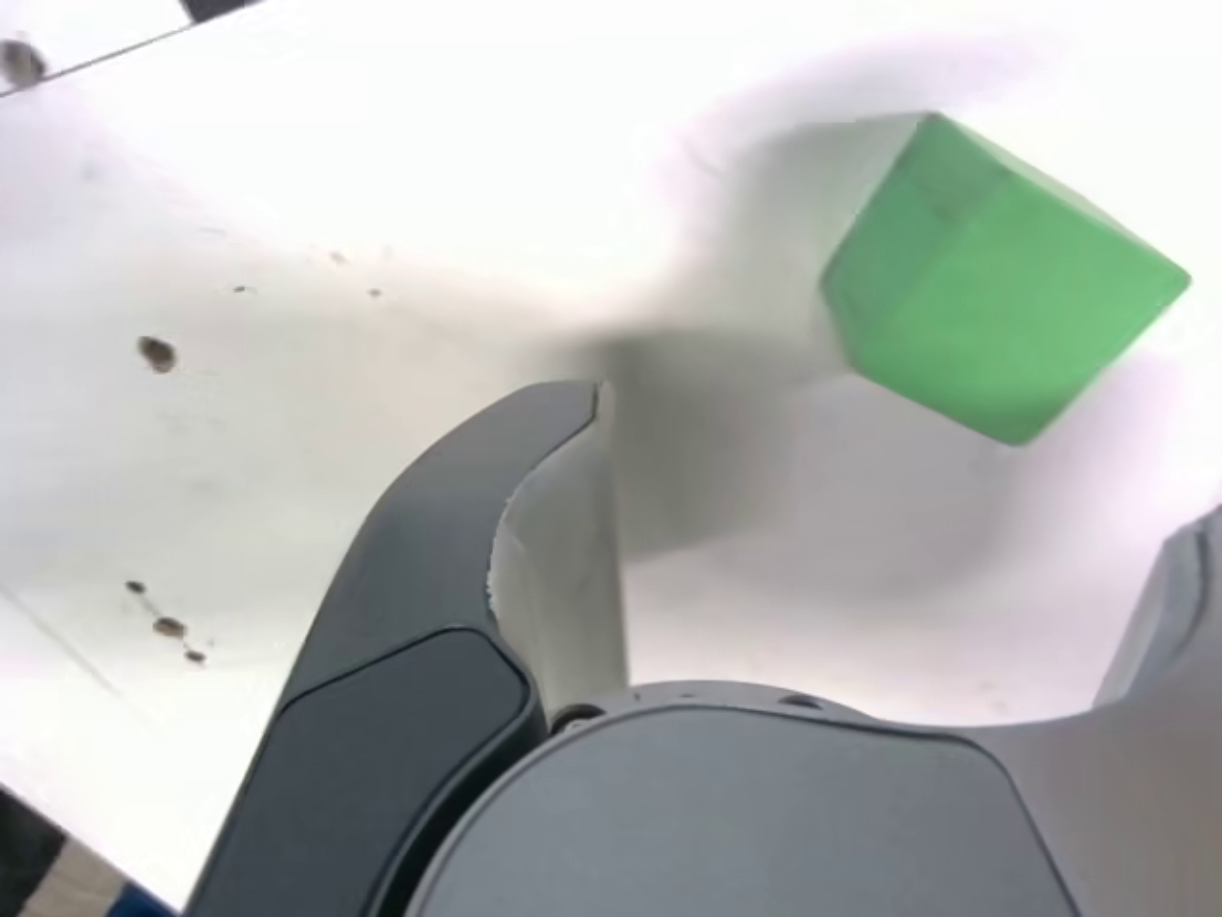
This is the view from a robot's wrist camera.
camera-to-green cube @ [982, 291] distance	12.4 centimeters
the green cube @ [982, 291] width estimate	5.3 centimeters
